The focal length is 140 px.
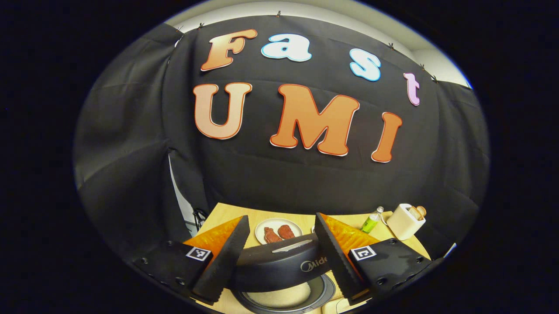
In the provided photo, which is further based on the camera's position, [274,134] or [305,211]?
[305,211]

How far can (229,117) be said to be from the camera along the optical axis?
0.57 m

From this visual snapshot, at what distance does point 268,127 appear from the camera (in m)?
0.58

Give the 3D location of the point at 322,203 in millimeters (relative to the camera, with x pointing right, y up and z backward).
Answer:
(231, -281, -713)

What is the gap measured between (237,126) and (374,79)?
72.2 cm

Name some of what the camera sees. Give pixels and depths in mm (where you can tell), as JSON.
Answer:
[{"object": "white plate", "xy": [262, 227], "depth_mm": 548}, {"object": "black rice cooker lid", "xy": [279, 261]}, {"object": "inner pot", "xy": [288, 298]}]

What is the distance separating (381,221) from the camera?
599 mm

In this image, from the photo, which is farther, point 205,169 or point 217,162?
point 205,169

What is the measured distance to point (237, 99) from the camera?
53.5cm

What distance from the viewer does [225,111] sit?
562 millimetres

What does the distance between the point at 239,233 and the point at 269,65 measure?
654mm

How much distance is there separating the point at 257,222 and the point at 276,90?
0.68m

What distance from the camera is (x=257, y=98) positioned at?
1.748ft

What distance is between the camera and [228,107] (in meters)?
0.55

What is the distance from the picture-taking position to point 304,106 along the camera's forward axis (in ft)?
1.75

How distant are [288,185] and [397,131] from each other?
0.69 meters

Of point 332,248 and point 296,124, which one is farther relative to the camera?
point 296,124

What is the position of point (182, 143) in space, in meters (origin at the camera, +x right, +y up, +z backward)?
(-0.570, 0.101, -0.668)
